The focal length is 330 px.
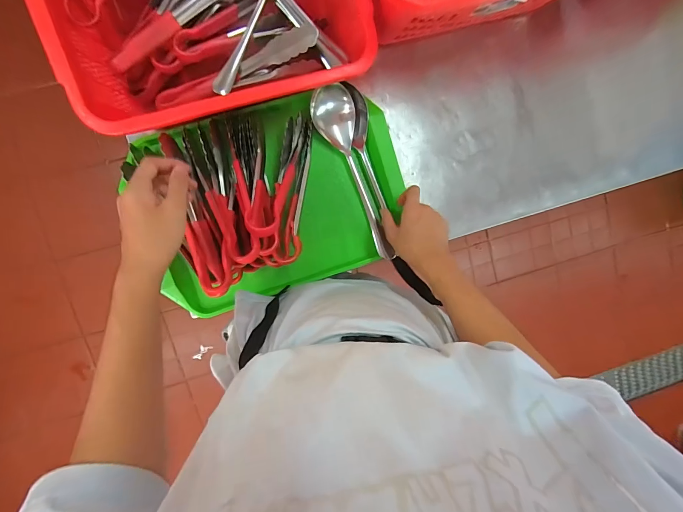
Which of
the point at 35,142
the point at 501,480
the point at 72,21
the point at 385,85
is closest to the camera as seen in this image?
the point at 501,480

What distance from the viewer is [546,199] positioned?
0.61 meters

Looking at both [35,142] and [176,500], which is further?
[35,142]

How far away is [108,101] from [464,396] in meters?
0.57

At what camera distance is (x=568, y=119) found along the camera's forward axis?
0.61 metres

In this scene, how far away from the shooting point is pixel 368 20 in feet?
1.43

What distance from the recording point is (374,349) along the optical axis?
30.7 cm

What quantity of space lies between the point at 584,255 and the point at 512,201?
3.859 ft

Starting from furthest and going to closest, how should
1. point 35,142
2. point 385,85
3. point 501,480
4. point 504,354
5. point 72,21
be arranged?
1. point 35,142
2. point 385,85
3. point 72,21
4. point 504,354
5. point 501,480

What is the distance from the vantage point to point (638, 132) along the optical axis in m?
0.62

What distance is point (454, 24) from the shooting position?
0.51 metres

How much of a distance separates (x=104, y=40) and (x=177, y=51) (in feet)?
0.37

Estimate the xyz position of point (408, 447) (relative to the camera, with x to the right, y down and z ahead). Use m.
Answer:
(0.047, 0.136, 0.231)

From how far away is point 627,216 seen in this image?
1450 mm

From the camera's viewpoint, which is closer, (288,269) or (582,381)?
(582,381)

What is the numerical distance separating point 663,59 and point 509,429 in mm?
789

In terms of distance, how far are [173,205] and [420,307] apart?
1.134ft

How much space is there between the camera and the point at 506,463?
22.3 centimetres

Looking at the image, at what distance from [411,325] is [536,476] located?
187 mm

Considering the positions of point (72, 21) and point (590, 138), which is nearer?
point (72, 21)

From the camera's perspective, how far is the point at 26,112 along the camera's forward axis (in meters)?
1.38

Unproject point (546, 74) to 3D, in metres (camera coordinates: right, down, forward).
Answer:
(0.391, -0.347, 0.622)

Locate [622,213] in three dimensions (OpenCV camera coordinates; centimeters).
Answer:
(124.0, -18.9, 144.1)
